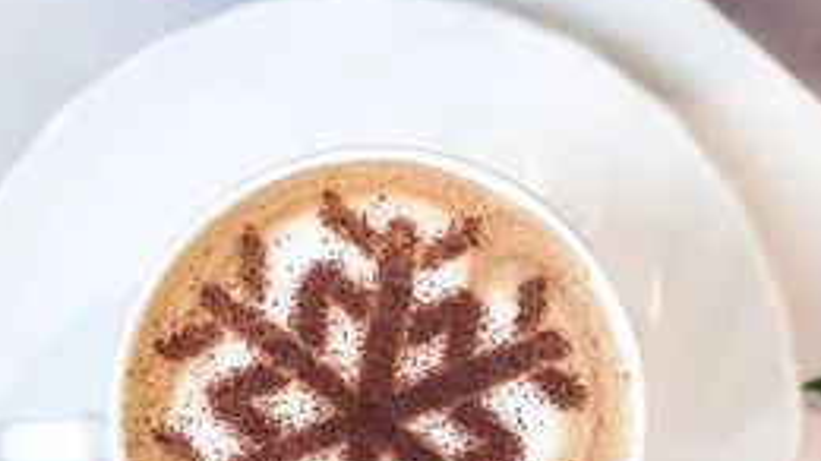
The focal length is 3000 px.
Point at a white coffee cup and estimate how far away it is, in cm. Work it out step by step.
Location: (115, 421)
Endpoints: (1, 427), (639, 415)
Size in pixels = √((639 - 1)² + (427 - 415)²) = 638 px
Physical size ≈ 11.5 cm
Distance = focal length · physical size / size in pixels = 3000 · 11.5 / 638 = 54.1 cm
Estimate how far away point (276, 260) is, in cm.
55.8
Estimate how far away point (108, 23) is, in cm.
63.3
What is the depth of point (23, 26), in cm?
63.0
